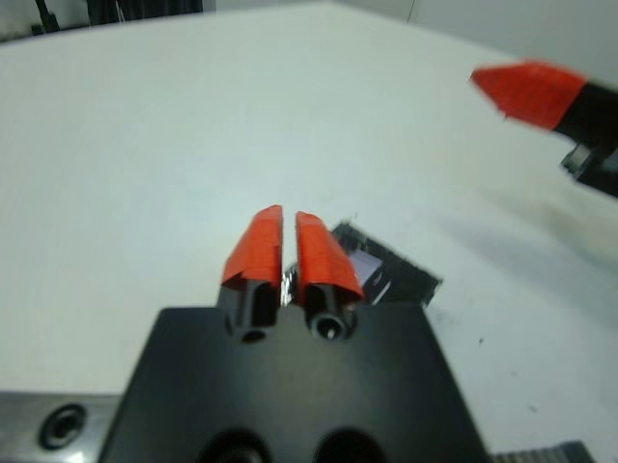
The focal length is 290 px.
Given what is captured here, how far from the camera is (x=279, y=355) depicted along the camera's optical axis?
51 mm

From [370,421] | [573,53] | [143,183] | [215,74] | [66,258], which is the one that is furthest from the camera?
[573,53]

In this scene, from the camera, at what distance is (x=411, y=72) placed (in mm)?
489

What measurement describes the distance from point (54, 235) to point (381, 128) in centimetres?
31.5

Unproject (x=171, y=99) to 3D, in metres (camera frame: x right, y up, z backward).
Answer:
(-0.137, 0.164, -0.333)

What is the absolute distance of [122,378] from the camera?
4.99 inches

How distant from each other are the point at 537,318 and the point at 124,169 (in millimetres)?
304

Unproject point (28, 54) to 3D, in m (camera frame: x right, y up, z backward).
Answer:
(-0.391, 0.281, -0.417)

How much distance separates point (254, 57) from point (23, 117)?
0.322 m

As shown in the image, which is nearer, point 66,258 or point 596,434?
point 596,434

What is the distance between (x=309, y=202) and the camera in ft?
0.737

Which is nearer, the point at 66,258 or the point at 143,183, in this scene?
the point at 66,258

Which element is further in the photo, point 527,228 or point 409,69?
point 409,69

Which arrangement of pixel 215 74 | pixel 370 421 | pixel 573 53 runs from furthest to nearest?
pixel 573 53 > pixel 215 74 > pixel 370 421

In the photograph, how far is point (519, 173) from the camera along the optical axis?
285 mm

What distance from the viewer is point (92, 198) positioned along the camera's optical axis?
20.7 centimetres

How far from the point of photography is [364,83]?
0.429 meters

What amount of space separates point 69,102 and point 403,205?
1.178ft

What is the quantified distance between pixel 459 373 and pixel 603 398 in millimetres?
74

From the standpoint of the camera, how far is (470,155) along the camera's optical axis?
0.301m

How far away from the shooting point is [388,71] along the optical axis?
477 mm

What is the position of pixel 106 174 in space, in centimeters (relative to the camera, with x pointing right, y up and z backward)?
(-14.5, 5.4, -22.8)

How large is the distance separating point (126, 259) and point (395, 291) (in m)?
0.152
